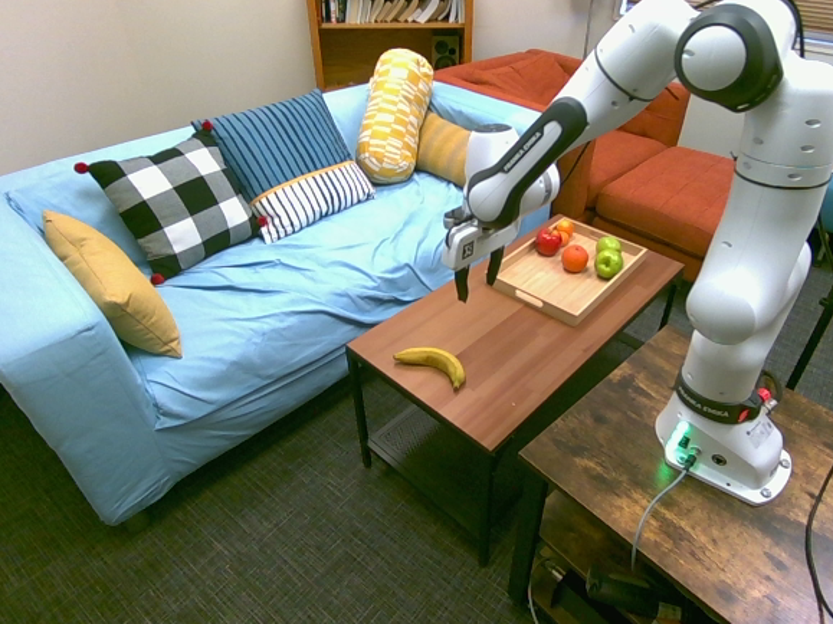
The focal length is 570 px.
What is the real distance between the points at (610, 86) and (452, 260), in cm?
42.3
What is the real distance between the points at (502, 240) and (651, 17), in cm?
52.8
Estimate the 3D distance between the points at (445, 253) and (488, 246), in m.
0.10
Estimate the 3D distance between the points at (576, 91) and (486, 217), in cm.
23.5
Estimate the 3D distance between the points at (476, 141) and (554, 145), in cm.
20.8
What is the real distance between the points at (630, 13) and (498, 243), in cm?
51.1
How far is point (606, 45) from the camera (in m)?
0.76
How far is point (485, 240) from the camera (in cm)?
110.2
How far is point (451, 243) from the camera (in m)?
1.04
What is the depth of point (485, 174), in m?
0.90
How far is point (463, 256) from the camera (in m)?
1.07
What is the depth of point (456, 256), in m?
1.05
